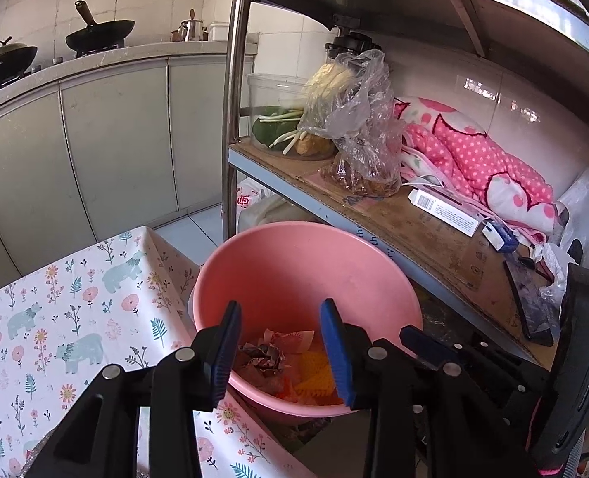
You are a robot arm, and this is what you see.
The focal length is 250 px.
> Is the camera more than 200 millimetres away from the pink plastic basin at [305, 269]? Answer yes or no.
Yes.
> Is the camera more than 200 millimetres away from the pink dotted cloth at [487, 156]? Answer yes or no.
Yes.
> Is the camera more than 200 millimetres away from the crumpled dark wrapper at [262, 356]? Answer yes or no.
Yes.
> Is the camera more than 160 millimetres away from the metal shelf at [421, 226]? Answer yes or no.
Yes.
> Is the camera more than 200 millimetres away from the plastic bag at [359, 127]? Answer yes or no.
Yes.
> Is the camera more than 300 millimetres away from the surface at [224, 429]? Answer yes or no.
No.
